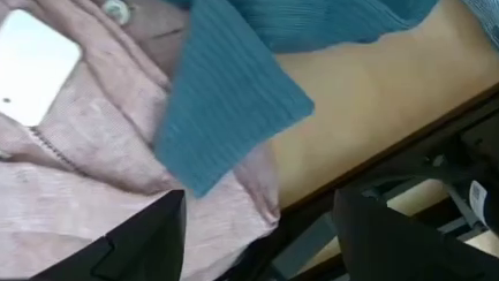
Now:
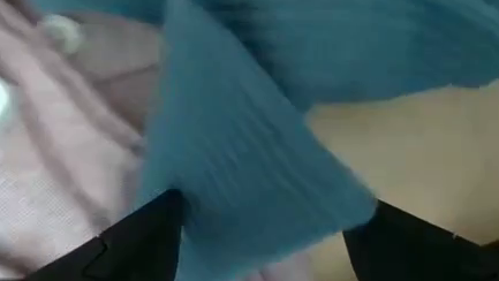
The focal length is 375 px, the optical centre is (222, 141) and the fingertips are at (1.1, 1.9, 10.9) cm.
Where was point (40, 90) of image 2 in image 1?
[103, 47]
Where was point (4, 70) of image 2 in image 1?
[79, 35]
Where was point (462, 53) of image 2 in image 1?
[357, 18]
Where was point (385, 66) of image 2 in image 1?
[315, 27]
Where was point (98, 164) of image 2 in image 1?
[139, 96]
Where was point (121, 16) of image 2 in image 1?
[156, 0]
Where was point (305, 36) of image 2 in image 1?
[273, 8]
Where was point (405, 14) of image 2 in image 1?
out of view
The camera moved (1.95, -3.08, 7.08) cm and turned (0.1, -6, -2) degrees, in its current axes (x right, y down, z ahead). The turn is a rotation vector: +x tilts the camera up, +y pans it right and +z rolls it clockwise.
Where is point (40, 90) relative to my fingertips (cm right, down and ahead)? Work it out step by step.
Same point in image 1: (103, 47)
Lens distortion: small
Corrected for the turn = (103, 47) rotated by (-0.1, 6, 2) degrees = (148, 47)
Disparity in x = 148 - 40 = 108 px
Pixels from centre = 148 - 222 = -74 px
Depth = (focal length × move right - pixels from centre × move ahead) / disparity = (375 × 1.95 - (-74) × 7.08) / 108 = (731.25 - (-523.92)) / 108 = 1255.17 / 108 = 11.6 cm
Right of the camera = (x - centre x) × depth / focal length = (40 - 222) × 11.6 / 375 = -5.6 cm
Down from the camera = (y - centre y) × depth / focal length = (90 - 141) × 11.6 / 375 = -1.6 cm
From the fingertips = (right, down, depth) - fingertips = (-5.6, -1.6, 11.6) - (1.1, 1.9, 10.9) = (-6.7, -3.5, 0.7) cm
If I closed now, would that point be between the fingertips? no
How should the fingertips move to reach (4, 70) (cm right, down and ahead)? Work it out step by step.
Same point in image 1: (79, 35)
Lens distortion: small
Corrected for the turn = (79, 35) rotated by (-0.1, 6, 2) degrees = (126, 35)
Disparity in x = 126 - 4 = 122 px
Pixels from centre = 126 - 222 = -96 px
Depth = (focal length × move right - pixels from centre × move ahead) / disparity = (375 × 1.95 - (-96) × 7.08) / 122 = (731.25 - (-679.68)) / 122 = 1410.93 / 122 = 11.6 cm
Right of the camera = (x - centre x) × depth / focal length = (4 - 222) × 11.6 / 375 = -6.7 cm
Down from the camera = (y - centre y) × depth / focal length = (70 - 141) × 11.6 / 375 = -2.2 cm
From the fingertips = (right, down, depth) - fingertips = (-6.7, -2.2, 11.6) - (1.1, 1.9, 10.9) = (-7.8, -4.1, 0.7) cm
If I closed now, would that point be between the fingertips? no
